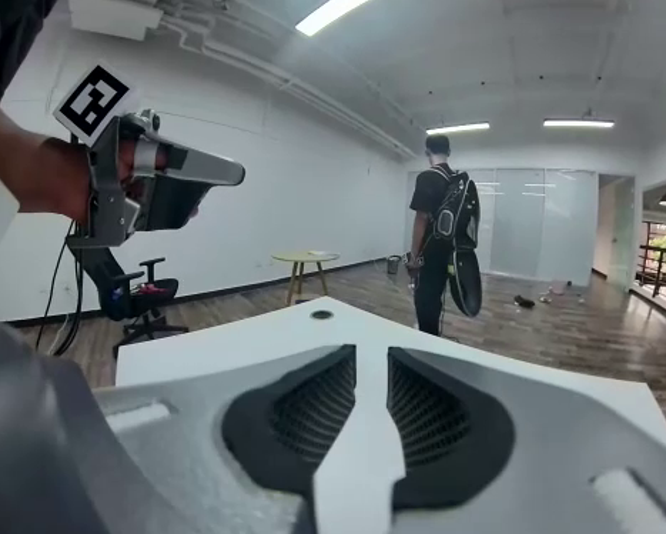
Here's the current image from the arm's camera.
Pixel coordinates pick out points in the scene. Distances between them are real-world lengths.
The straight-line distance between the spot at column 344, row 47 and the spot at column 297, row 146 is one hundred fifty-five centimetres.
The spot at column 344, row 47 lies at roughly two hundred twelve centimetres from the camera.
Between the backpack @ column 464, row 214 and the spot at column 512, row 270, the one that lies farther from the camera is the spot at column 512, row 270.
Behind the spot at column 200, row 324, at a greater camera distance, sits the spot at column 297, row 146, by ninety-three centimetres.
The camera depth at the spot at column 228, row 114 is two hundred eight centimetres.
Of the spot at column 303, row 204 and the spot at column 267, row 152, the camera is farther from the spot at column 303, row 204.
As the crow flies, the backpack @ column 464, row 214 to the spot at column 228, row 114 is two hundred sixty-four centimetres.
